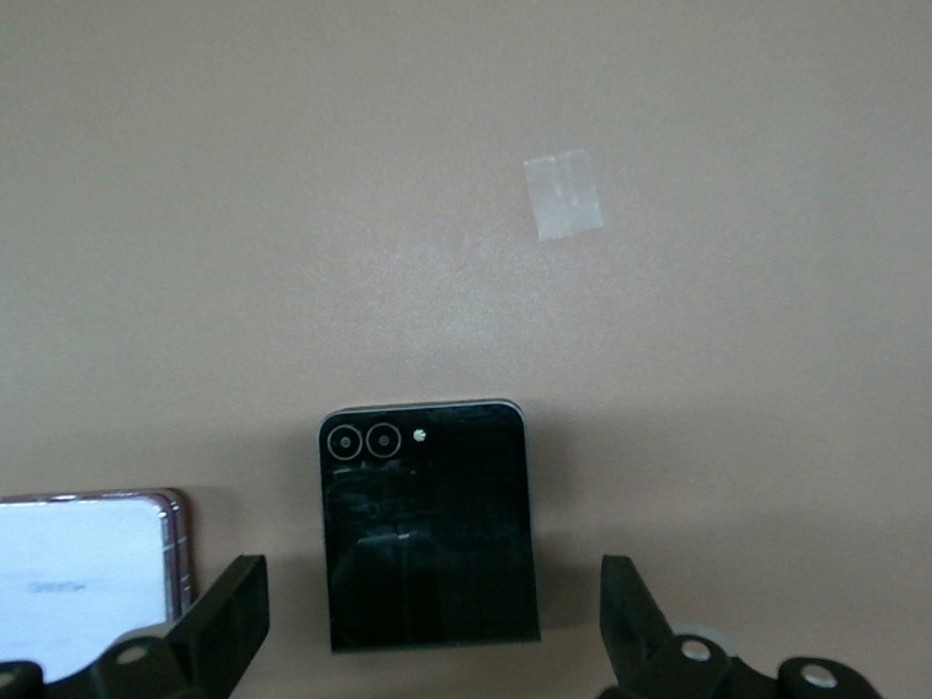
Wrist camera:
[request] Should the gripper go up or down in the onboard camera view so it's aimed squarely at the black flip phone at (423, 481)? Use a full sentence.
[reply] In the gripper's camera frame, the direction toward the black flip phone at (423, 481) is up.
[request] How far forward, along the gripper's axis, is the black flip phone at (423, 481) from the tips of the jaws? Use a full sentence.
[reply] In the gripper's forward direction, the gap from the tips to the black flip phone at (423, 481) measures 2.0 centimetres.
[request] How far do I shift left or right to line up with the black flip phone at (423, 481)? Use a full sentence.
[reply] The lateral move that lines the hand up with the black flip phone at (423, 481) is 0.5 centimetres to the left.
